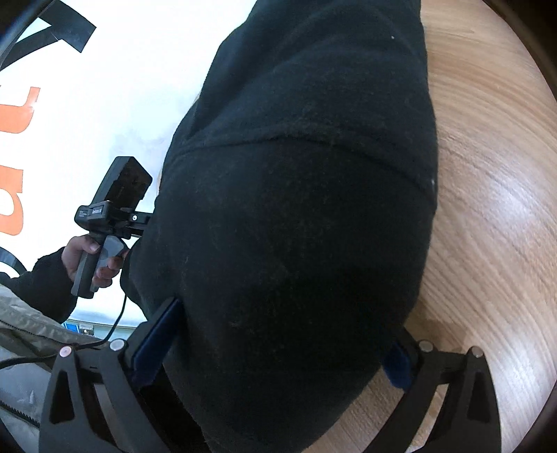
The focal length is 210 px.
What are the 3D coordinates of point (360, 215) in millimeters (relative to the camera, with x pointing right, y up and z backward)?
(31, 7, -71)

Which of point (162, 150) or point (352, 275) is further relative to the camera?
point (162, 150)

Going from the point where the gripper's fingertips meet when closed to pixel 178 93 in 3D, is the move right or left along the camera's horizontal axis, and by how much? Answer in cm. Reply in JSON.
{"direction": "left", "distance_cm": 33.6}

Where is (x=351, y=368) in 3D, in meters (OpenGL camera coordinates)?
(0.031, -0.053, -0.069)

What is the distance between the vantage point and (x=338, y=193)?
0.072 m

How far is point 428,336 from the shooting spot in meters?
0.087

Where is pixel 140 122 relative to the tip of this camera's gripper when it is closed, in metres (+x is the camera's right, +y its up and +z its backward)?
(-0.473, 0.433, -0.445)

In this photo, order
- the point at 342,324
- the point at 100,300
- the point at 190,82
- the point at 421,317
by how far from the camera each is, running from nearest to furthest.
the point at 342,324 → the point at 421,317 → the point at 190,82 → the point at 100,300

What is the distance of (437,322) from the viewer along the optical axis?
0.085 metres

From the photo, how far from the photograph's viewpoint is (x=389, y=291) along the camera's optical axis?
7.0 cm

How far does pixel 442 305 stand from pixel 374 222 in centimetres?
7.2

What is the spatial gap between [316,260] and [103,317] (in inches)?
53.25

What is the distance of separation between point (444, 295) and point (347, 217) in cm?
7.9

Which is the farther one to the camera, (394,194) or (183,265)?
(183,265)

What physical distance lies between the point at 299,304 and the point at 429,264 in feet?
0.272

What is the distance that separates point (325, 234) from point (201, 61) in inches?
32.01

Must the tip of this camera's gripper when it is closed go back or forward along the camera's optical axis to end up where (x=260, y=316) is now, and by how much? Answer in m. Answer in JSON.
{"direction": "back", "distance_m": 0.054}

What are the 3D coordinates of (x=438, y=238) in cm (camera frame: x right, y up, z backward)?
(9.3, -0.2, -9.3)

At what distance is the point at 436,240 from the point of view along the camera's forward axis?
0.311ft

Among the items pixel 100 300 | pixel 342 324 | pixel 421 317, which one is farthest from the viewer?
pixel 100 300

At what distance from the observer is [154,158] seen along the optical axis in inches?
26.90

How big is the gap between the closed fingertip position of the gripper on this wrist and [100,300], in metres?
1.178

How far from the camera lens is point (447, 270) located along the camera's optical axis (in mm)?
86

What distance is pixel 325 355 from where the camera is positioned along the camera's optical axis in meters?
0.070

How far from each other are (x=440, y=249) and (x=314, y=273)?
3.19 inches

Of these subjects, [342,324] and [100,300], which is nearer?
[342,324]

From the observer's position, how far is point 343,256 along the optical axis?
0.233 feet
